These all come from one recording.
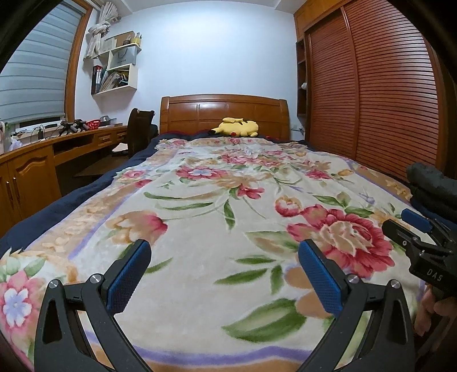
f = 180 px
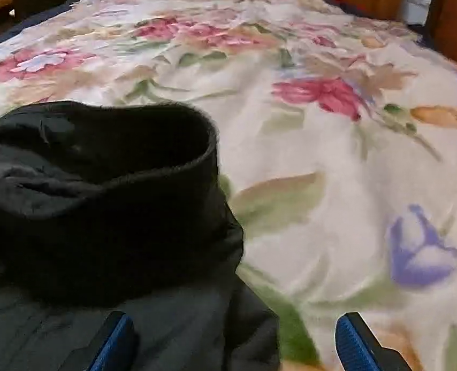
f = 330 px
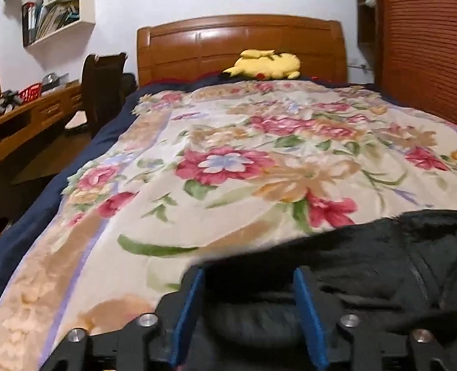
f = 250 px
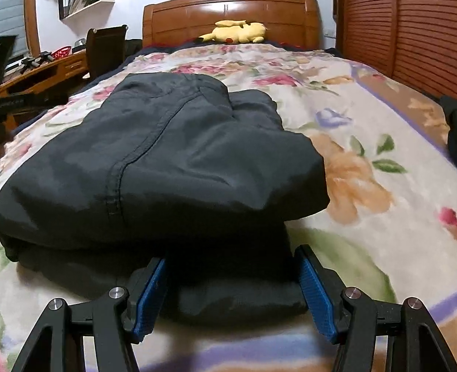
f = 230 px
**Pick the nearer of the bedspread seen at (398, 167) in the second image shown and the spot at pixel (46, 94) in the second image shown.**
the bedspread seen at (398, 167) in the second image shown

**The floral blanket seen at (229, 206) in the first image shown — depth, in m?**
0.432 m

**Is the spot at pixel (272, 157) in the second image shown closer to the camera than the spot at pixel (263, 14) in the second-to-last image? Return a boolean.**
true

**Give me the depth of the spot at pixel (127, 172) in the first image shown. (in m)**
0.702 m

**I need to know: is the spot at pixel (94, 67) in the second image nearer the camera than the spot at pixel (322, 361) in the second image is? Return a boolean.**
false

